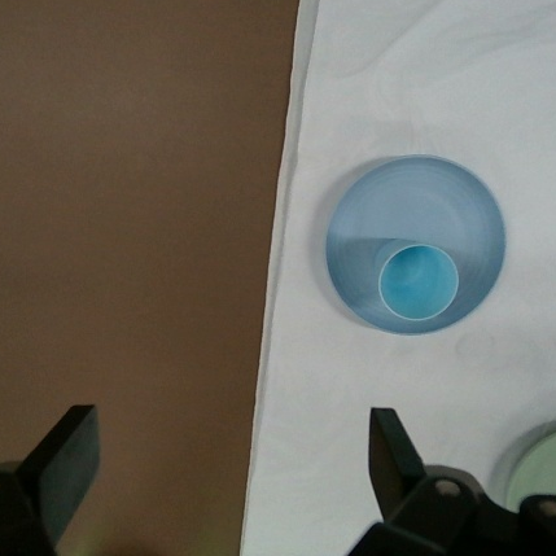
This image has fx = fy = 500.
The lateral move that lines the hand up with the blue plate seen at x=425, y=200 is 188 mm to the right.
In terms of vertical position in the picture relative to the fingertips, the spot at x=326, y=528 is further down.
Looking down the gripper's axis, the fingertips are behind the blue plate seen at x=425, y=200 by 399 mm.
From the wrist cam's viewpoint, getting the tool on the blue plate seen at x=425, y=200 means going up.
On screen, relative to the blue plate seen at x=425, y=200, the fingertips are lower.
